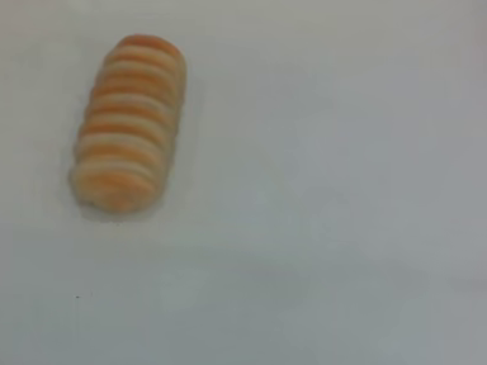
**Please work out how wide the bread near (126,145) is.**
About 61 mm

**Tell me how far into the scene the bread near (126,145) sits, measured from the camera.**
About 488 mm

